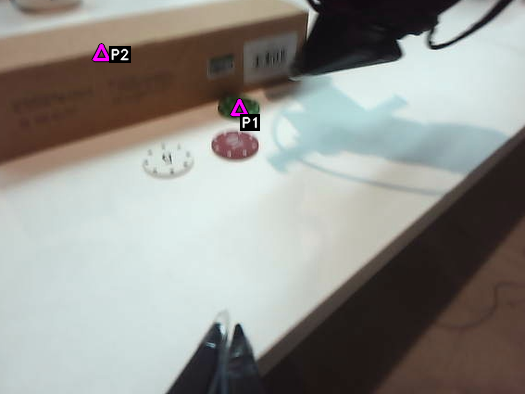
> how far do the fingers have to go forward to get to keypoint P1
Approx. 300 mm.
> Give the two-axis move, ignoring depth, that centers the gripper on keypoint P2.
Left by 114 mm; up by 7 mm.
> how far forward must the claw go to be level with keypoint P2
Approx. 247 mm.
